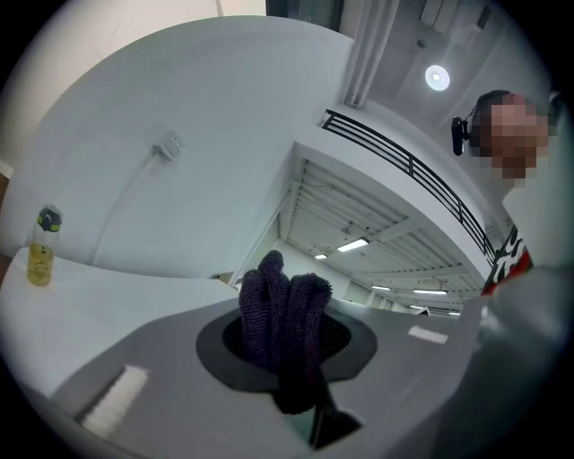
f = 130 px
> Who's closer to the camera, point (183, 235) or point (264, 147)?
Point (183, 235).
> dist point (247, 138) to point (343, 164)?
109.3 cm.
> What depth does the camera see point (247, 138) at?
75.2 cm.
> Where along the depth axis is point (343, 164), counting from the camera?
135.4 cm.
